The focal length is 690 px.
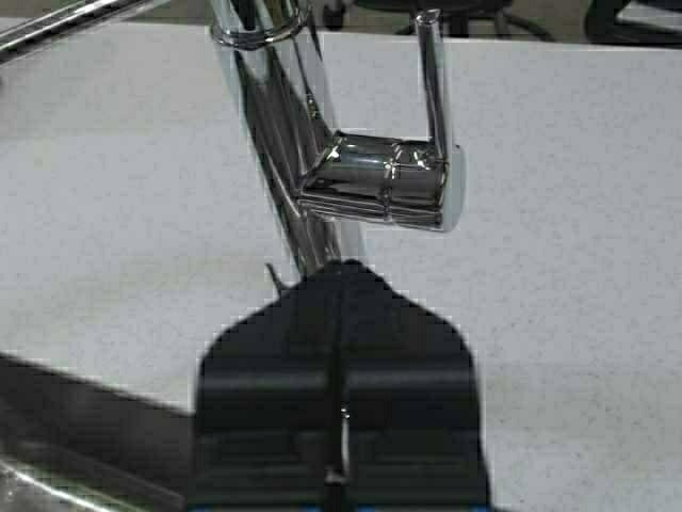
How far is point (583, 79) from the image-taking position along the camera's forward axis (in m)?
0.633

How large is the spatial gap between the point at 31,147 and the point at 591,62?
0.571 m

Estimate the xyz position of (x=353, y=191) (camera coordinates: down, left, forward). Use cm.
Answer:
(-2.0, 0.7, 28.9)

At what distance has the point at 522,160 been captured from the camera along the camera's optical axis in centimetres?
56.9

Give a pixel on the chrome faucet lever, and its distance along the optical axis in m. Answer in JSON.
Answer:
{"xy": [384, 181], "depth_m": 0.284}

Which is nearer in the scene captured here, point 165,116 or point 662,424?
point 662,424

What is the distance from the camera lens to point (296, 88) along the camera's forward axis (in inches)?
10.70

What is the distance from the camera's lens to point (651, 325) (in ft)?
1.433

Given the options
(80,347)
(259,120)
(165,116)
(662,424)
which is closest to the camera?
(259,120)

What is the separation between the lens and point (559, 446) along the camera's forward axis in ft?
1.270

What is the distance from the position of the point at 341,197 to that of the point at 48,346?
342 millimetres

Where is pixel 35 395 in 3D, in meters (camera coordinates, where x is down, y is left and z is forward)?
(0.124, 0.266, 0.541)

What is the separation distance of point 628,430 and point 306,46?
28.0cm

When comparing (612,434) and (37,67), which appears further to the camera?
(37,67)

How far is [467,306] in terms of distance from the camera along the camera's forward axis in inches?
18.66

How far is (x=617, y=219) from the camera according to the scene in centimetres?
50.6

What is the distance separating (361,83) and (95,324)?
0.344 m

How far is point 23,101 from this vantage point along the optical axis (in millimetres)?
777
